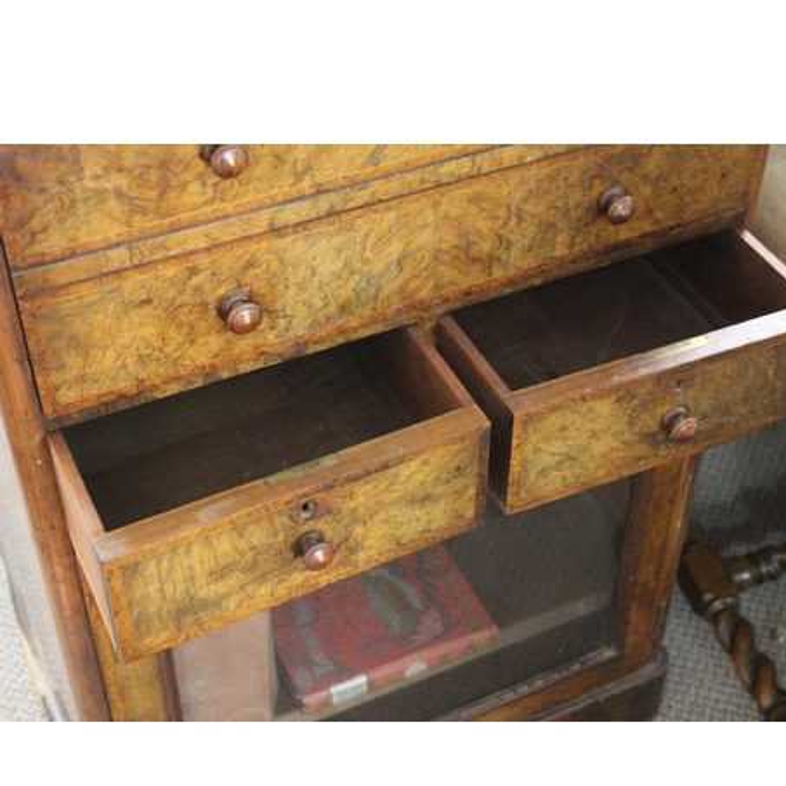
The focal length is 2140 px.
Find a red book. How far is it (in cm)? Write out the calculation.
Location: (379, 628)
Endpoints: (281, 663), (476, 596)
Span in pixels = √((476 - 281)² + (663 - 596)²) = 206 px
Actual span ≈ 16.5 cm
Depth = focal length · actual span / span in pixels = 2140 · 16.5 / 206 = 171.4 cm
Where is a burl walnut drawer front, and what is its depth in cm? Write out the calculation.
Location: (366, 271)
Endpoints: (33, 360), (757, 162)
Span in pixels = √((757 - 33)² + (360 - 162)²) = 751 px
Actual span ≈ 51.4 cm
Depth = focal length · actual span / span in pixels = 2140 · 51.4 / 751 = 146.5 cm
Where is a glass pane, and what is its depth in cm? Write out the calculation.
Location: (427, 625)
Endpoints: (184, 705), (622, 556)
Span in pixels = √((622 - 184)² + (705 - 556)²) = 463 px
Actual span ≈ 37.4 cm
Depth = focal length · actual span / span in pixels = 2140 · 37.4 / 463 = 172.9 cm
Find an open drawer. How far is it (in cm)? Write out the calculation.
Location: (268, 486)
Endpoints: (77, 552), (479, 413)
Span in pixels = √((479 - 77)² + (552 - 413)²) = 425 px
Actual span ≈ 29.1 cm
Depth = focal length · actual span / span in pixels = 2140 · 29.1 / 425 = 146.5 cm
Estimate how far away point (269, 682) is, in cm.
168.7
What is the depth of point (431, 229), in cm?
147.8
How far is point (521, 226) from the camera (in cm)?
151.5
